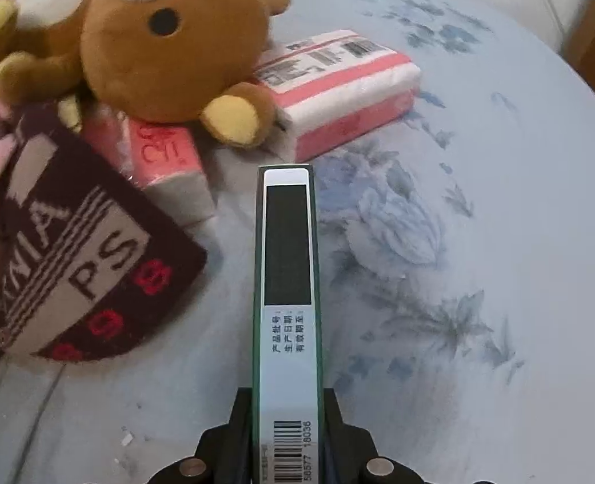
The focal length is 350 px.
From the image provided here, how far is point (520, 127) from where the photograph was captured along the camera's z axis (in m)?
0.28

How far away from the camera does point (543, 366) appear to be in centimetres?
17.4

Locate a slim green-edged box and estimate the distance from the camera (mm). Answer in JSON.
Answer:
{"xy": [289, 375], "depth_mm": 96}

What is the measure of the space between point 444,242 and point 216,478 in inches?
7.70

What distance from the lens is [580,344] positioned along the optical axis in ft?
0.59

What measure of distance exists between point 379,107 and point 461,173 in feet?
0.26

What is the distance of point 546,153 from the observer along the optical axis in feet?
0.88

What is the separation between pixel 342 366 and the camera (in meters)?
0.18

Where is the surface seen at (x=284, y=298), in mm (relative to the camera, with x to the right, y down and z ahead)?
(-4, 17, 108)

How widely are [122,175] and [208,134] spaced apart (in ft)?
0.43

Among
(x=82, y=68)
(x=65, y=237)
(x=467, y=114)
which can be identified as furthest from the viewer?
(x=467, y=114)

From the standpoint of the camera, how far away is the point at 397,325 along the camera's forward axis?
7.43 inches

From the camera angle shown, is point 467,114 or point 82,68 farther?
point 467,114

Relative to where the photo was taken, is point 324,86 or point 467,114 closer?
point 324,86

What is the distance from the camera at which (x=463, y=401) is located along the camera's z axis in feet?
0.55

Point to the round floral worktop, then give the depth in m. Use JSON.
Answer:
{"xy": [494, 289], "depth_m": 0.200}

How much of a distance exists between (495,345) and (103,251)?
8.58 inches

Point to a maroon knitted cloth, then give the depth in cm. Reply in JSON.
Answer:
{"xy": [76, 260], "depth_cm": 13.5}

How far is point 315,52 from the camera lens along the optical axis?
0.773 ft

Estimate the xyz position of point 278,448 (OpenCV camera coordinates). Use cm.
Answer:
(-0.5, 5.6, 8.5)
